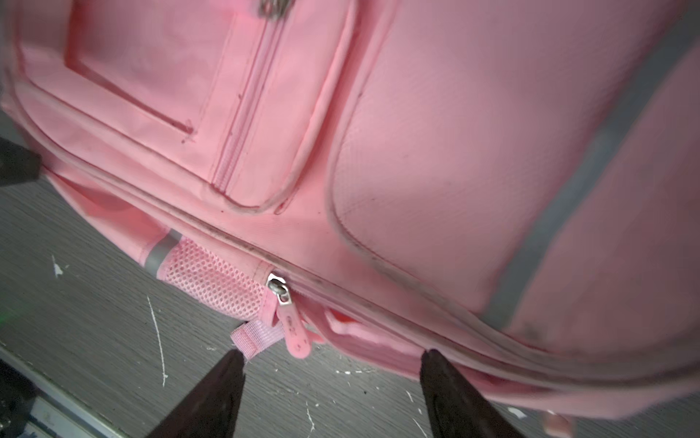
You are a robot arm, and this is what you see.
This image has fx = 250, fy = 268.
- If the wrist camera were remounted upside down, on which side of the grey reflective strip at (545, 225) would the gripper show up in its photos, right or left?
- right
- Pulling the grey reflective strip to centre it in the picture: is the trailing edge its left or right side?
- right
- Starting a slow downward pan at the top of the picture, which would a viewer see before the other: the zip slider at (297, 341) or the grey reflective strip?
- the grey reflective strip
